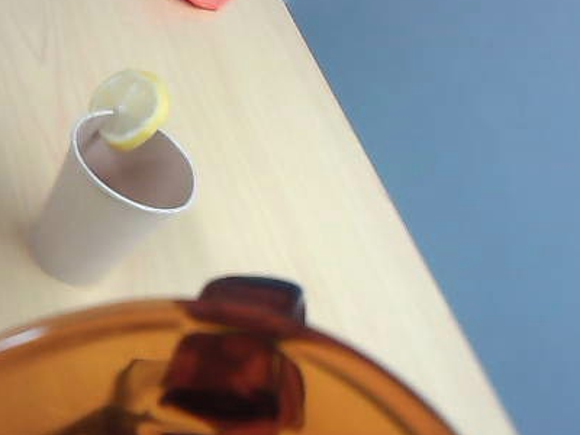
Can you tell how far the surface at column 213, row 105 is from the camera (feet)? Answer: 2 feet
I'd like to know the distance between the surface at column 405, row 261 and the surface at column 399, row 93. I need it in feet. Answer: 5 feet
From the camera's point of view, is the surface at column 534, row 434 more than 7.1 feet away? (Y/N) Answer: N
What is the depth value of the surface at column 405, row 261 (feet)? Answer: 2 feet
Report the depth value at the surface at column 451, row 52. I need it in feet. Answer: 7 feet
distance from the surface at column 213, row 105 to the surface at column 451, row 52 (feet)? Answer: 5 feet
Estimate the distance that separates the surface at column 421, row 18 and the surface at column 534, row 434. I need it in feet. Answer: 4 feet
